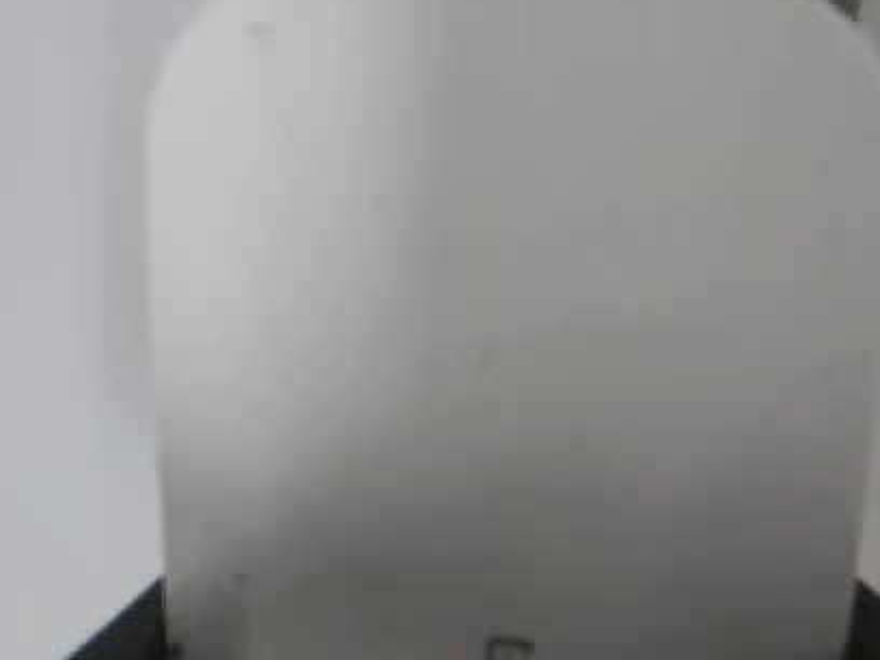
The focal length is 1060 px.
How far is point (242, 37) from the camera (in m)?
0.080
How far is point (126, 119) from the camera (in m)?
0.160
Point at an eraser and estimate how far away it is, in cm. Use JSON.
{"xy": [523, 395], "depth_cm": 8.5}
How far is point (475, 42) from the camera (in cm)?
7.9
